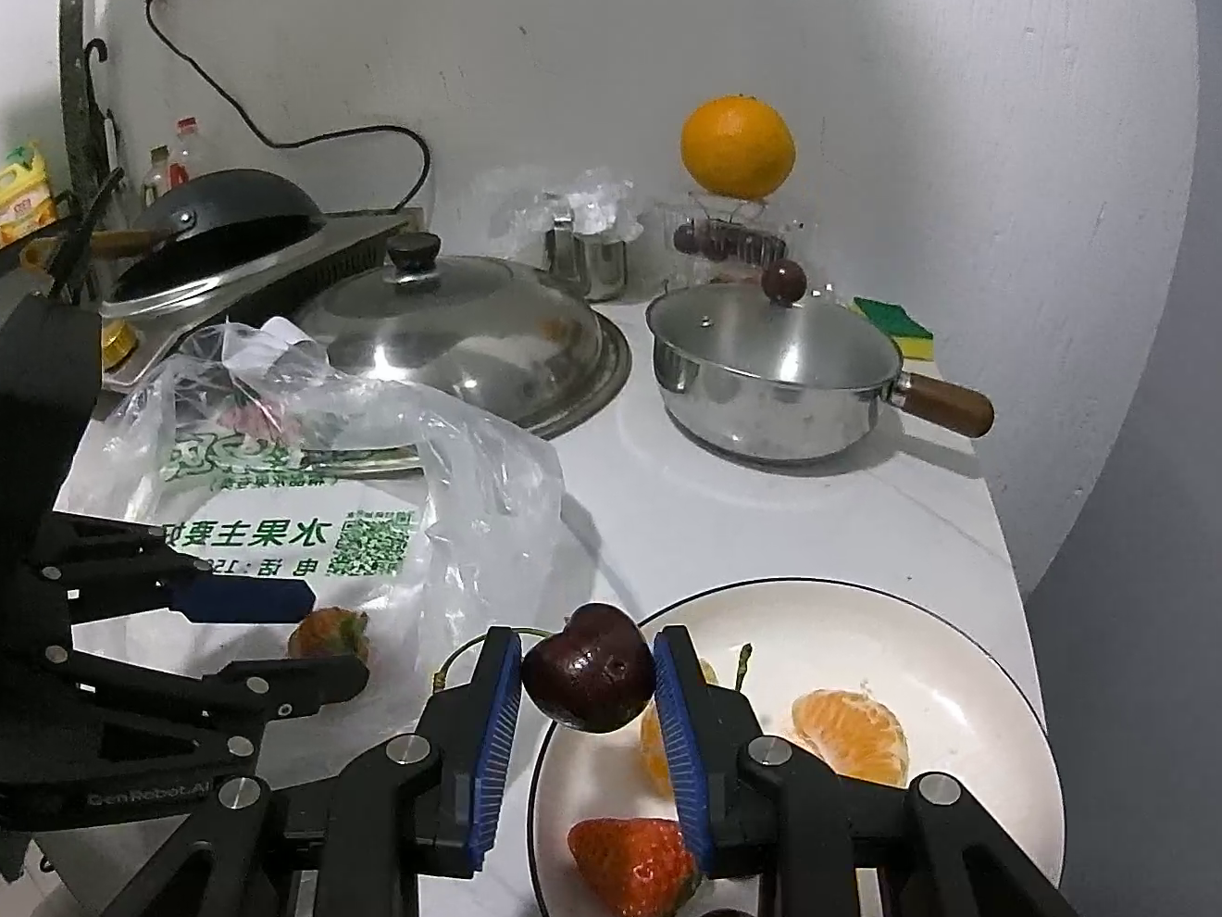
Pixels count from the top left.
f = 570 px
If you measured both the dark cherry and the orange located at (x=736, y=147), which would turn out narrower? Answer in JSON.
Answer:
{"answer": "dark cherry"}
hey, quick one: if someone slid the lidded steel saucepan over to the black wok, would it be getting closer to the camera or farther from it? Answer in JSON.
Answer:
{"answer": "farther"}
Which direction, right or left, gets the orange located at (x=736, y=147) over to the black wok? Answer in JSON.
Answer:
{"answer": "left"}
